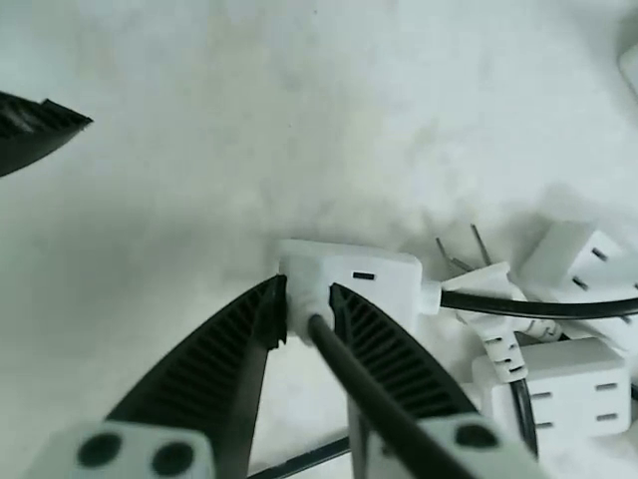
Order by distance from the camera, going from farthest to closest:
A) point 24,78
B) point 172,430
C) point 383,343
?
point 24,78
point 383,343
point 172,430

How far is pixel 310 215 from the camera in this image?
0.546ft

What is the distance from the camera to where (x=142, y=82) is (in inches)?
6.24

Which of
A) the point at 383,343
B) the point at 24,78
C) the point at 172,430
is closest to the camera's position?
the point at 172,430

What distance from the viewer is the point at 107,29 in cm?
15.7

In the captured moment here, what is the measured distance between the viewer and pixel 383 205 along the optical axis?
0.556 ft

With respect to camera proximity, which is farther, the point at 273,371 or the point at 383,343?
the point at 273,371

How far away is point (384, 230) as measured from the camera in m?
0.170

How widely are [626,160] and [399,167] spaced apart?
92 millimetres

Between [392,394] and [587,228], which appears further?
[587,228]

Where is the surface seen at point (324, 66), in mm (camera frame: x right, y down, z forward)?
(4, -61, 166)

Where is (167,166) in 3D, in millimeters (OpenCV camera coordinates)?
(-51, -23, 160)

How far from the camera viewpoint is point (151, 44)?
0.521 ft

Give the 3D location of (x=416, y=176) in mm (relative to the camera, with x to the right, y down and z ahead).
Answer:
(39, -21, 171)

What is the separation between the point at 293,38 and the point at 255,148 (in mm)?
42

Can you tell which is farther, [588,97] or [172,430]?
[588,97]

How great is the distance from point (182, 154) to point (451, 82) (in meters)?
0.103

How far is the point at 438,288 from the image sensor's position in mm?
160

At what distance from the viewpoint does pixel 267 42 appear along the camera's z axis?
16.4cm

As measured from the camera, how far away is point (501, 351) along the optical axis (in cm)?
15.9

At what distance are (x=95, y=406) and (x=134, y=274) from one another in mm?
47

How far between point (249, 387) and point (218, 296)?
0.067 m

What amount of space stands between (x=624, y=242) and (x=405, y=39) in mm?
118
